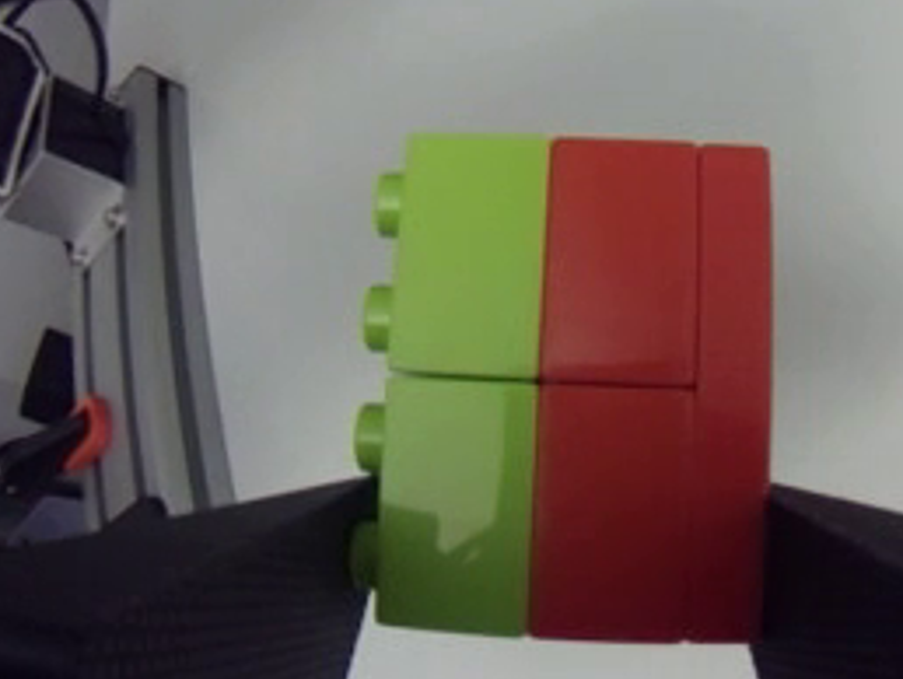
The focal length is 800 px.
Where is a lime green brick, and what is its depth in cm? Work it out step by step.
Position in the image: (442, 446)
Endpoints: (379, 502), (530, 509)
Apparent size = sqrt((530 - 379)^2 + (509 - 502)^2) = 151 px
Physical size ≈ 2.2 cm
Depth = focal length * physical size / apparent size = 800 * 2.2 / 151 = 11.7 cm
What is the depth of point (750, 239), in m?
0.115
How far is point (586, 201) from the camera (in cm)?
11.7
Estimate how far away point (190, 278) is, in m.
0.378
